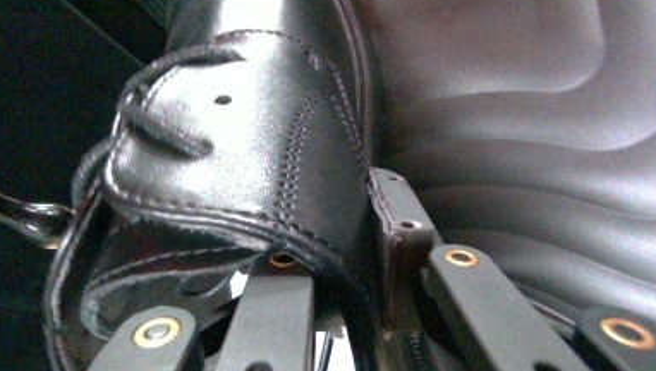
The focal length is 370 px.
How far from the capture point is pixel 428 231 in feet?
0.256

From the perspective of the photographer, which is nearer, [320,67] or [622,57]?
[320,67]

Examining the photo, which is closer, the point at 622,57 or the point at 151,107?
the point at 151,107

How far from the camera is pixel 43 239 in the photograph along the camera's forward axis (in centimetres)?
12.8

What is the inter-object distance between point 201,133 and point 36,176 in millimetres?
1027

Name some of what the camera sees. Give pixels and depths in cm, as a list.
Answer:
- black leather shoe (241, 146): 7.6 cm

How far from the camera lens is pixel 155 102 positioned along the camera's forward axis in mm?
81

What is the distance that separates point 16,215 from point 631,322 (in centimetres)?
16.4

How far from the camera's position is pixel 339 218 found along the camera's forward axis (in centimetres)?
7.7

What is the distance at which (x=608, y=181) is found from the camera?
13.9 centimetres

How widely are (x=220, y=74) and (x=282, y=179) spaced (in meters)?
0.033

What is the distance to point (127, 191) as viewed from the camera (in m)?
0.069

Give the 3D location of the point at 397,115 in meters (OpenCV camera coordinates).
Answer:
(0.032, -0.033, 0.175)

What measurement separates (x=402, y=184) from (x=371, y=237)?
2.1cm

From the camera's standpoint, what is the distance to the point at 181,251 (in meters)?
0.073

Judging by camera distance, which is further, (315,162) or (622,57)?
(622,57)

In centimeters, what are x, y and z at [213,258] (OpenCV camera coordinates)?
(-2.3, 1.4, 7.3)

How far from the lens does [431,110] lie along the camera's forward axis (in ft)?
0.547
